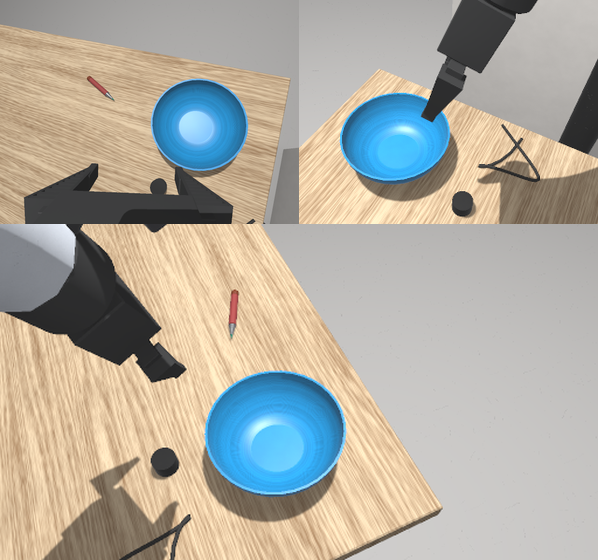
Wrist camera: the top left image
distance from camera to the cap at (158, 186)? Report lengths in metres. about 0.341 metres
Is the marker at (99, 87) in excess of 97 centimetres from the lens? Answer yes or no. no
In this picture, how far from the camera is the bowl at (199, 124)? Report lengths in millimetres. about 372 millimetres
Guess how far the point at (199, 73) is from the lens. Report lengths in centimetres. about 40.4 centimetres
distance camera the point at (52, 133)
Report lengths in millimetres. about 442 millimetres
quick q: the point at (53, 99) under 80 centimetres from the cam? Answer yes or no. yes
